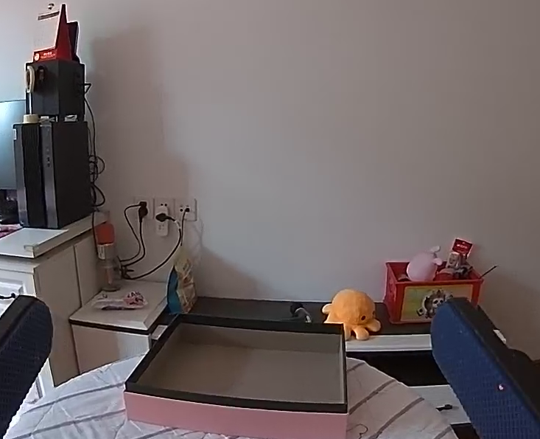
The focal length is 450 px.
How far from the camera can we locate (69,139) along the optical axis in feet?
4.916

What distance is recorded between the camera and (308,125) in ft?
5.422

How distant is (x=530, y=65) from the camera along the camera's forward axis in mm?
1532

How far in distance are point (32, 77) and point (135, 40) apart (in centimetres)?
45.7

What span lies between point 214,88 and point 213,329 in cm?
112.7

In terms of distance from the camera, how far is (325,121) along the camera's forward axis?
1.645 meters

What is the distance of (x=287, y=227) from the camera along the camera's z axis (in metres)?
1.729

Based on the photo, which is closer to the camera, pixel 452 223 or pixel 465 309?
pixel 465 309

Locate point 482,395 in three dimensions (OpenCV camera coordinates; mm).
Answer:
(47, 39, 87)

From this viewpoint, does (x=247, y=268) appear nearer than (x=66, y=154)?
No

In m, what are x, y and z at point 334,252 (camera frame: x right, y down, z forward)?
(0.248, 0.129, 1.732)

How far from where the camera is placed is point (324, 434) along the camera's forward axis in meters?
0.519

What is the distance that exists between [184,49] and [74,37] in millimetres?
436

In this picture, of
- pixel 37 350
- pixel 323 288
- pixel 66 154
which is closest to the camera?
pixel 37 350

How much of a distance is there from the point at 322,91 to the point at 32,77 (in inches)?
41.48

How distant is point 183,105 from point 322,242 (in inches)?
29.34

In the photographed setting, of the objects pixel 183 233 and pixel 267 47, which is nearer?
pixel 267 47

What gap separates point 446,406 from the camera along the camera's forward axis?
4.577ft

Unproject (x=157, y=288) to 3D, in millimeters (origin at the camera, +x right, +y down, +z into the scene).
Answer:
(-433, 274, 1717)

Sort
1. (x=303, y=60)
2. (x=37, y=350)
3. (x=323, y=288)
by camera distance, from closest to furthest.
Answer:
(x=37, y=350) < (x=303, y=60) < (x=323, y=288)

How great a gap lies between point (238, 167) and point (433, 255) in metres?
0.791

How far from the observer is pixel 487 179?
64.24 inches

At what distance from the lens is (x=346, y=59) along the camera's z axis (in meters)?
1.596
